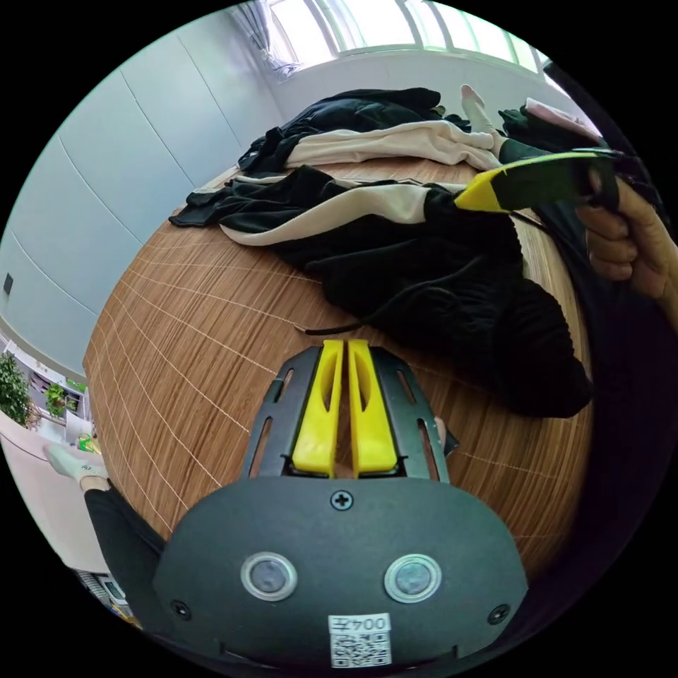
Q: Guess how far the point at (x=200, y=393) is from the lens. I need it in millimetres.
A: 195 millimetres.
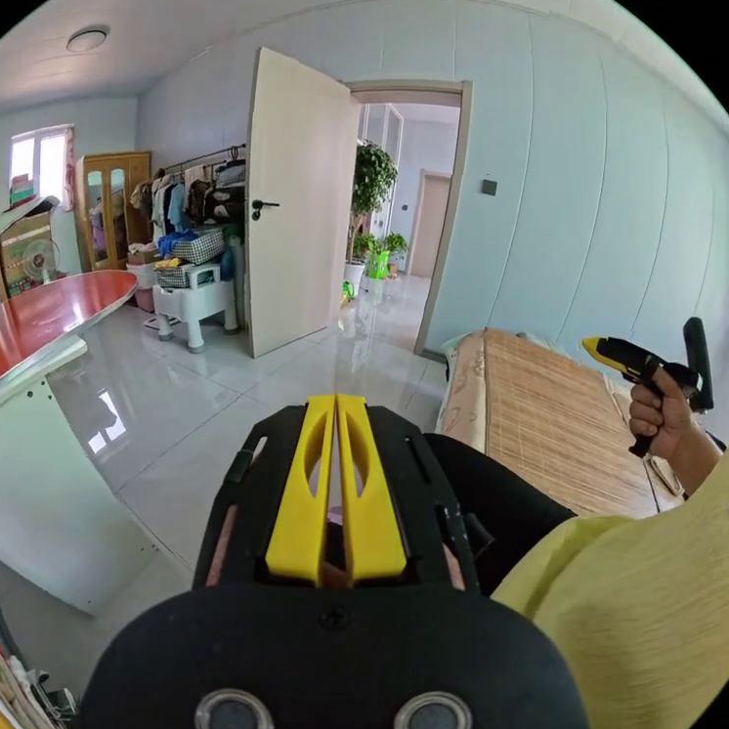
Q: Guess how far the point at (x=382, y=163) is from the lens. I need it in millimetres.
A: 2371 millimetres.
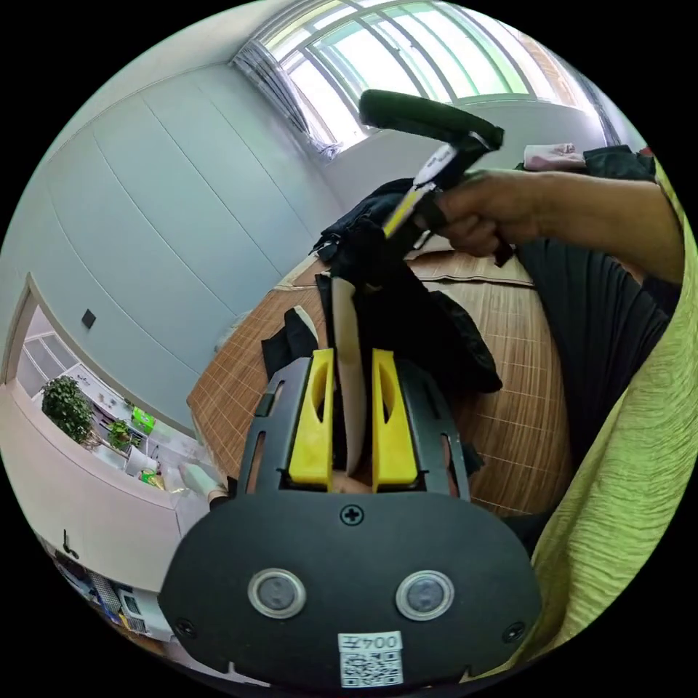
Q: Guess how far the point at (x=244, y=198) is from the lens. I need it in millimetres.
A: 1237 millimetres.
